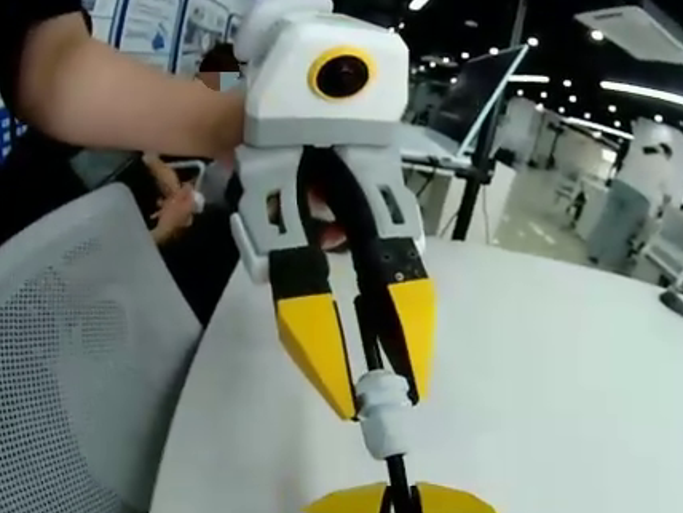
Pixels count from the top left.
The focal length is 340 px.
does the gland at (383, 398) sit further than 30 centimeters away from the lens No
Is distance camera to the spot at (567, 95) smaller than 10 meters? Yes
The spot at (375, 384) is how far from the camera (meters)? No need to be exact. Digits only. 0.11
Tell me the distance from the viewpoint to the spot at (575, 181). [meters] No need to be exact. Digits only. 4.08
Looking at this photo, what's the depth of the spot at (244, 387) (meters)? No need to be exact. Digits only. 0.26
